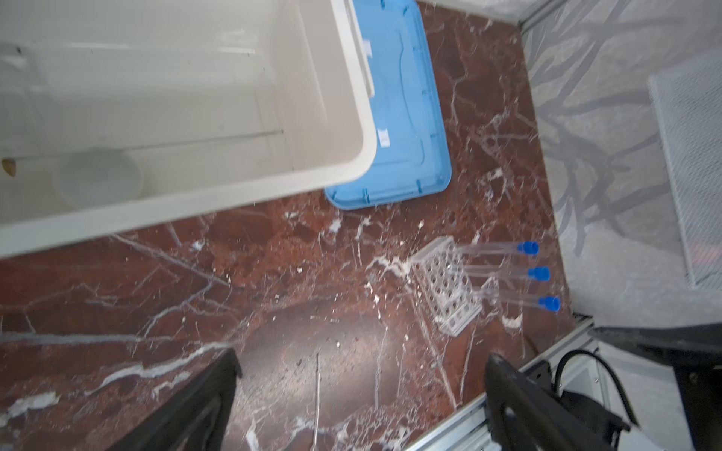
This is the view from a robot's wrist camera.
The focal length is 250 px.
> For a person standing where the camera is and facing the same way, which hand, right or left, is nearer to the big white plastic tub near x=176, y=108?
left
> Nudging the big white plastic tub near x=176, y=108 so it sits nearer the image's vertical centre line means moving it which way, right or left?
right
